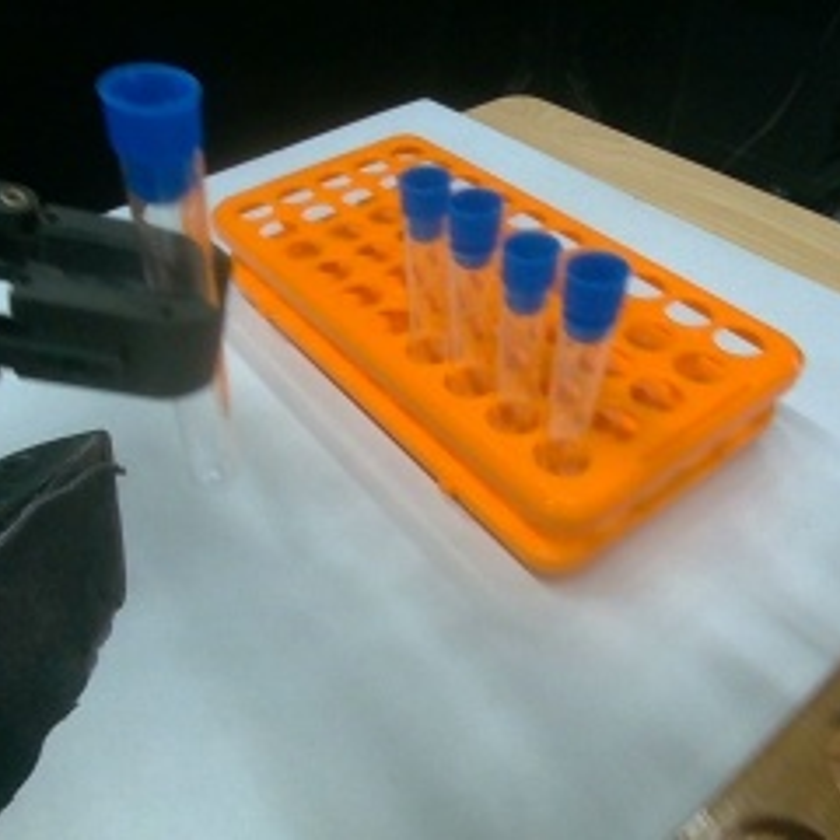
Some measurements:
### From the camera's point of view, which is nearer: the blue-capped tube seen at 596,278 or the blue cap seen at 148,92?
blue cap

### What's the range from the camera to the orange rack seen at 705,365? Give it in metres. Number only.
0.272

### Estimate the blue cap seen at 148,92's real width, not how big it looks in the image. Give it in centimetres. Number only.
1.5

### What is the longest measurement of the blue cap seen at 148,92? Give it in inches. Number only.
0.9

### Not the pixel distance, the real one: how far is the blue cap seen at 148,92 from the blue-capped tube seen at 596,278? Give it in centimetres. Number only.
11.2

